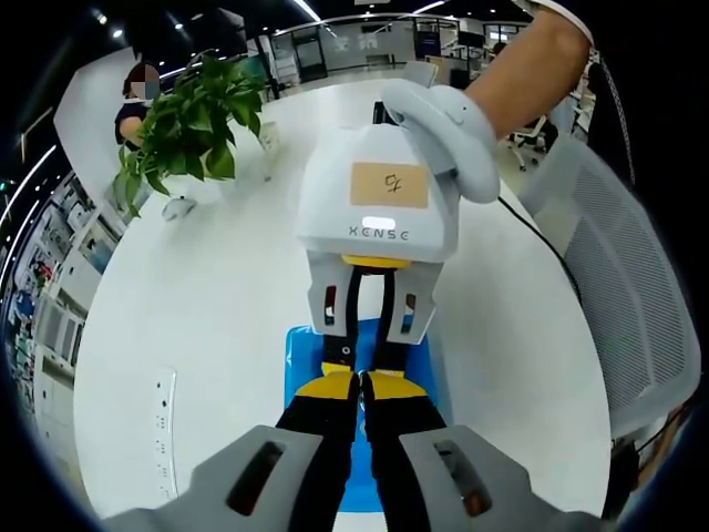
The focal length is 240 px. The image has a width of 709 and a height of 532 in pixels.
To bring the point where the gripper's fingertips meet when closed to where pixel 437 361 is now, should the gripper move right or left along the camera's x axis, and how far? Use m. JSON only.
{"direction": "right", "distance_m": 0.075}

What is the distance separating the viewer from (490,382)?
0.189 metres

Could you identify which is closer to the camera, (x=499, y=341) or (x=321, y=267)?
(x=321, y=267)

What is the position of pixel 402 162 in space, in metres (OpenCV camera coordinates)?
(0.015, -0.037, 0.075)

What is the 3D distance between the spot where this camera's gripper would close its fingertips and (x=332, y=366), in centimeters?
4.4

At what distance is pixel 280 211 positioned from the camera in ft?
1.290

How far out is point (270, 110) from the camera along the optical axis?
100.1 centimetres

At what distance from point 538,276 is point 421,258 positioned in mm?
273

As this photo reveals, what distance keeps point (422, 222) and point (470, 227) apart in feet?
0.911

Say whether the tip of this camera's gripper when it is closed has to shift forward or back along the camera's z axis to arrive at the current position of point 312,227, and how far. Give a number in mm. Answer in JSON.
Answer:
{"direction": "back", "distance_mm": 36}

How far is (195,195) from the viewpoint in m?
0.466

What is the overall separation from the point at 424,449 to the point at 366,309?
216 millimetres

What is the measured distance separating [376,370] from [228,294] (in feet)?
0.832

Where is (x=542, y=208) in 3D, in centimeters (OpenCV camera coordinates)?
(31.8, -10.1, 30.7)

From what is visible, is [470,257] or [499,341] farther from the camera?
[470,257]

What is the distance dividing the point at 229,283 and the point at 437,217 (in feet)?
1.076

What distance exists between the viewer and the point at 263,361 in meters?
0.237

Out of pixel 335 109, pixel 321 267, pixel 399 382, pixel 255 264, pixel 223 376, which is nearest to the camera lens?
pixel 399 382

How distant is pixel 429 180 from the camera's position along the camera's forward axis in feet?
0.245

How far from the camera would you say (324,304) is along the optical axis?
5.90 inches

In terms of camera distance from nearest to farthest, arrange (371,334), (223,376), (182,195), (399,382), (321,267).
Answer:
(399,382) → (321,267) → (371,334) → (223,376) → (182,195)

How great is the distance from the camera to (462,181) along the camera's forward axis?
0.082 metres

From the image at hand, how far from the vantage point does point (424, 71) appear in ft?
2.293

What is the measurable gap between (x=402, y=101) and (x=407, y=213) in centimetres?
4.7

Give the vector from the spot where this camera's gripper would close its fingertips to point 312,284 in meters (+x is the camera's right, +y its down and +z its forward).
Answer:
(-0.034, -0.048, 0.034)

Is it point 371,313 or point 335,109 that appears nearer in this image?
point 371,313

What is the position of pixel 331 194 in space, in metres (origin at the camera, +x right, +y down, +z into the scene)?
(-0.010, -0.025, 0.078)
